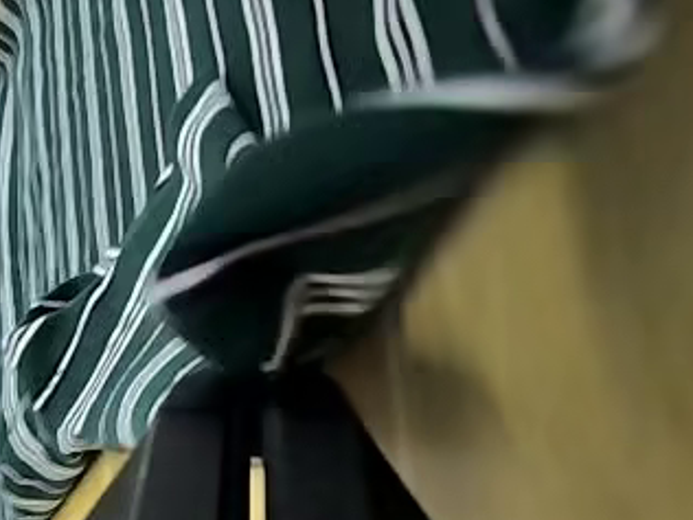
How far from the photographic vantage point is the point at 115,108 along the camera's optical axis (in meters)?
0.21

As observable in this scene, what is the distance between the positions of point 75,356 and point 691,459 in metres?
0.17

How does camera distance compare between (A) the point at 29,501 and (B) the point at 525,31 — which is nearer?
(B) the point at 525,31

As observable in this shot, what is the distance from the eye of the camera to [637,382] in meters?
0.09

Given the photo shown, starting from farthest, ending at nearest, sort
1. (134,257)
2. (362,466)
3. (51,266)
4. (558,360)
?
(51,266), (134,257), (558,360), (362,466)

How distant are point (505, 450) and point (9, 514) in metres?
0.25

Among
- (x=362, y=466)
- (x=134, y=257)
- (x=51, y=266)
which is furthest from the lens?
(x=51, y=266)

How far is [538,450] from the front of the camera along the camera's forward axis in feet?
0.31

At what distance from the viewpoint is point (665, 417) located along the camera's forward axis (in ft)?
0.28

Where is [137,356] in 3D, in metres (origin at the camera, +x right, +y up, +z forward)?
(-0.054, -0.025, 0.165)

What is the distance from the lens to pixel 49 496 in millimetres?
227

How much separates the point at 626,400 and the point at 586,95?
1.51 inches

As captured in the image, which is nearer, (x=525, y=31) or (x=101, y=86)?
(x=525, y=31)

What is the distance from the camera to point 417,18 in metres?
0.11

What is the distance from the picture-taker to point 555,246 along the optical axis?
0.10 metres

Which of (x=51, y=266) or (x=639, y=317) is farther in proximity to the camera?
(x=51, y=266)

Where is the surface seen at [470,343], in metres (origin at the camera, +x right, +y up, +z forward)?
(0.019, -0.013, 0.106)

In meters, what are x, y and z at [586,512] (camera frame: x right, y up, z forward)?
(0.030, -0.033, 0.090)

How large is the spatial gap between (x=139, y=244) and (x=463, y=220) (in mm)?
105

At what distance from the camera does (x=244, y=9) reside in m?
0.15

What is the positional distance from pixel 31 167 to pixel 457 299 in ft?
0.76

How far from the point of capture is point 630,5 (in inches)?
3.49

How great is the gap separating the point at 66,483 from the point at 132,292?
0.09m
